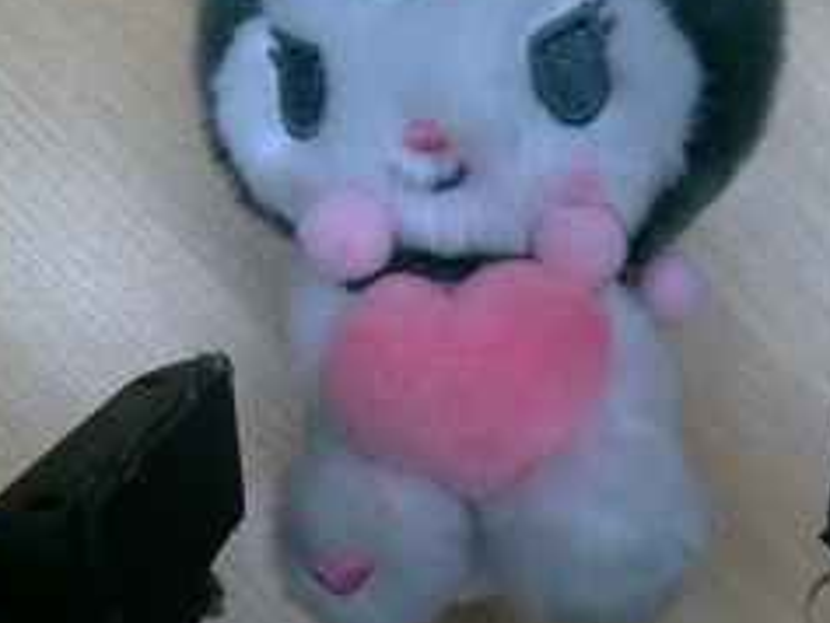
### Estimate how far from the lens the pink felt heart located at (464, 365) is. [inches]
about 3.2 in

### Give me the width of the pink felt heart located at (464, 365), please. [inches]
about 1.1 in

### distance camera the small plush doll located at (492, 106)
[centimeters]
about 8.6 cm

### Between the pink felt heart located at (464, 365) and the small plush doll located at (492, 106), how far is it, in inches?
about 1.2 in

